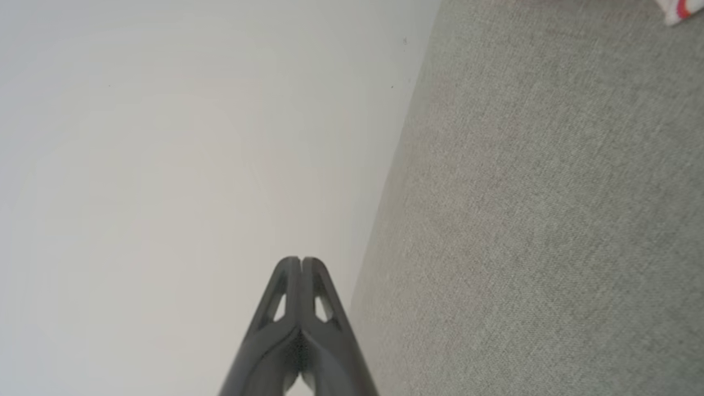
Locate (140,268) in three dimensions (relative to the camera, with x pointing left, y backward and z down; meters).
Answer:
(0.361, -0.652, 0.122)

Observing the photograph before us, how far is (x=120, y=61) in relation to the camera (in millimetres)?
520

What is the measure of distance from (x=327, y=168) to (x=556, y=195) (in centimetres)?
48.2

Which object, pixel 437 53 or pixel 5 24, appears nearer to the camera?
pixel 437 53

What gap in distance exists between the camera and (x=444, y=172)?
283 mm

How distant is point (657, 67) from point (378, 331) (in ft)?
0.942

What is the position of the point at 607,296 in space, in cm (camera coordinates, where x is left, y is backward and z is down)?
(-9.2, -15.7, 3.6)

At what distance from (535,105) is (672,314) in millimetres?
107

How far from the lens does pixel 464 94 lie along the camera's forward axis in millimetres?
271

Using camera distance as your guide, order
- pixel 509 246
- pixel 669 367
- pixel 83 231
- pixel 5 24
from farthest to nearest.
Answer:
pixel 83 231
pixel 5 24
pixel 509 246
pixel 669 367

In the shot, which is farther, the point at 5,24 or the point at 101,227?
the point at 101,227

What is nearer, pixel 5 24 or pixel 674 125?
pixel 674 125

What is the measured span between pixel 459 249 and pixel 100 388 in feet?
2.685

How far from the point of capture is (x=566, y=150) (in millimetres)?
183

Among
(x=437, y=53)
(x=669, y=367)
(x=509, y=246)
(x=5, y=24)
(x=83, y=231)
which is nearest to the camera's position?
(x=669, y=367)

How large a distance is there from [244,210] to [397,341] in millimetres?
397

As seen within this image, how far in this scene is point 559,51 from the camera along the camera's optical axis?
193 millimetres

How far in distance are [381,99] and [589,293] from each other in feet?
1.627

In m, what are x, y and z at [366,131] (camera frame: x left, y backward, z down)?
(-0.023, -0.636, -0.103)

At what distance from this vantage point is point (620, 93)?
6.30 inches

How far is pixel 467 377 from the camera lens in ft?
0.756

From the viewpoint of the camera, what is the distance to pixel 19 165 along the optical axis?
21.28 inches

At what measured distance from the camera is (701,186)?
0.429ft
